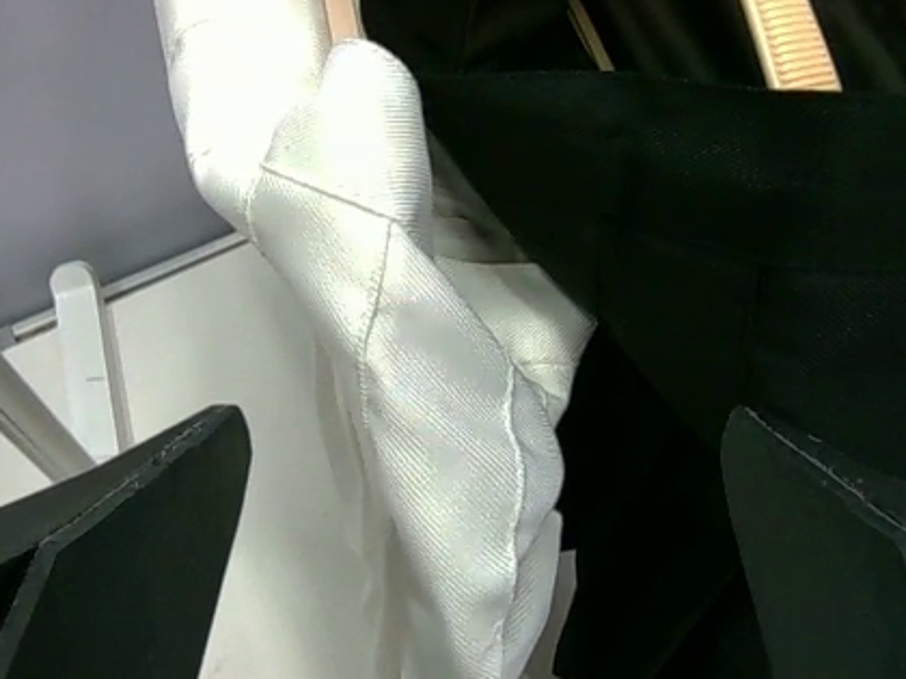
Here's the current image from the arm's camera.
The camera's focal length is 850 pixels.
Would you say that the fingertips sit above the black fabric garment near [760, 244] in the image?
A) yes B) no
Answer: B) no
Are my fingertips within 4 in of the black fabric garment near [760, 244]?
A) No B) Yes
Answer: B) Yes
